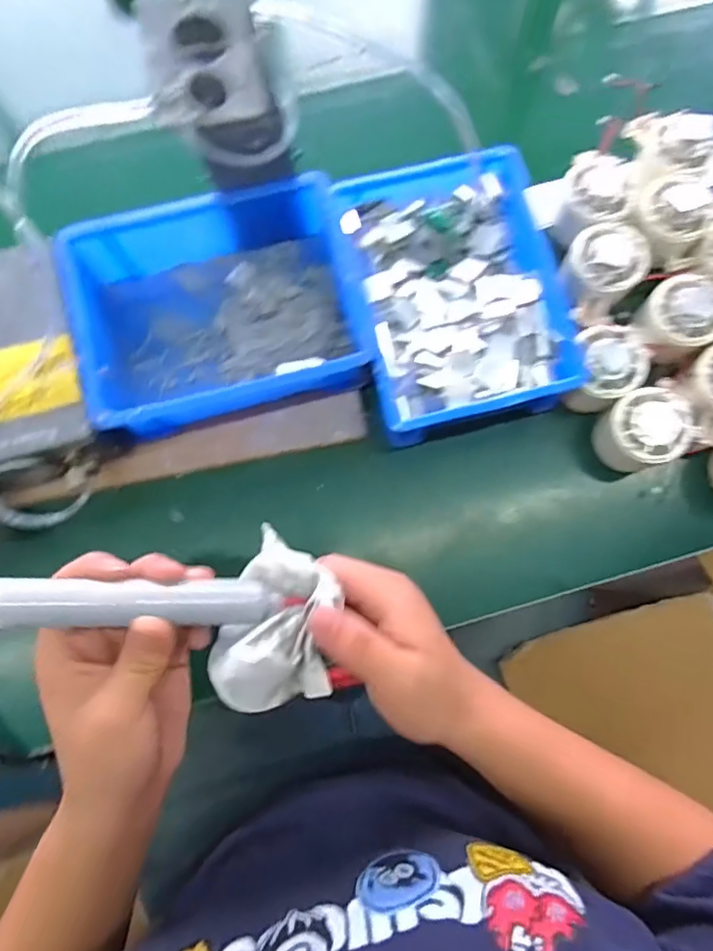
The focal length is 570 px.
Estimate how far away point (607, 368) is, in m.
0.417
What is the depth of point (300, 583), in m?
0.311
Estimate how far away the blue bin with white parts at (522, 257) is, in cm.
44.0
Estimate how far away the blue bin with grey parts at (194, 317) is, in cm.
42.2
